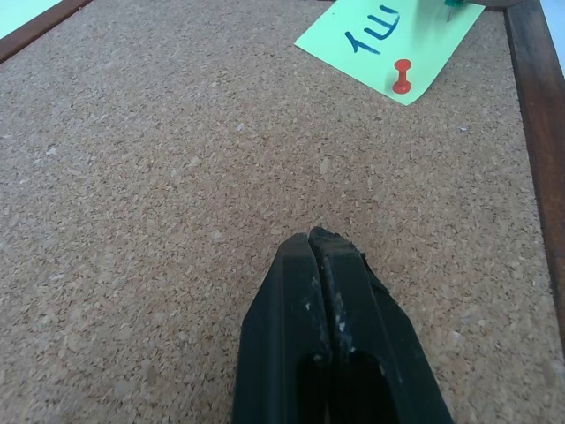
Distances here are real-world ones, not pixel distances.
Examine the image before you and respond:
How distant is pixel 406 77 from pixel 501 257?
9.3 centimetres

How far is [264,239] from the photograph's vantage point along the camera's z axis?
10.7 centimetres

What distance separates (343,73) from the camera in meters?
0.16

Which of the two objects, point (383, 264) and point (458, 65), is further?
point (458, 65)

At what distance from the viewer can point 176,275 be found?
0.10m

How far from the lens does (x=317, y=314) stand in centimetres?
6.5

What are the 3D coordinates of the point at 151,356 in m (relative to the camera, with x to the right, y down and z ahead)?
(-0.034, 0.036, 0.088)

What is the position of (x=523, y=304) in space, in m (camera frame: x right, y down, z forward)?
(0.064, 0.023, 0.090)

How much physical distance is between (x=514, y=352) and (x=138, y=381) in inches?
3.66

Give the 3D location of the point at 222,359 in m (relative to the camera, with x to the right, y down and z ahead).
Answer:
(-0.015, 0.036, 0.087)

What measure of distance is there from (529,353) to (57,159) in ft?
0.55

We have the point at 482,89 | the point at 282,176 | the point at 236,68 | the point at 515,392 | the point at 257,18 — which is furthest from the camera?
the point at 257,18

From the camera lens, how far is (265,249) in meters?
0.10

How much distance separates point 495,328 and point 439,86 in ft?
0.35

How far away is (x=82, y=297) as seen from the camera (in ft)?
0.33

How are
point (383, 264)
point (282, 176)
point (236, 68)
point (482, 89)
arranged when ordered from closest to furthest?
point (383, 264), point (282, 176), point (482, 89), point (236, 68)

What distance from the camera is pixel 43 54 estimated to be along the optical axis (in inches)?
7.42

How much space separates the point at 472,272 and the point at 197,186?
91 mm

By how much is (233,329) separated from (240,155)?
0.07m

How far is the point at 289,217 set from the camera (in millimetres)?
112

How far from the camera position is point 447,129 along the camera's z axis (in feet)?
0.43

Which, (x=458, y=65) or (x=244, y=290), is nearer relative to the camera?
(x=244, y=290)

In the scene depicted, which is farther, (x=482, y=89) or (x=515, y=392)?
(x=482, y=89)
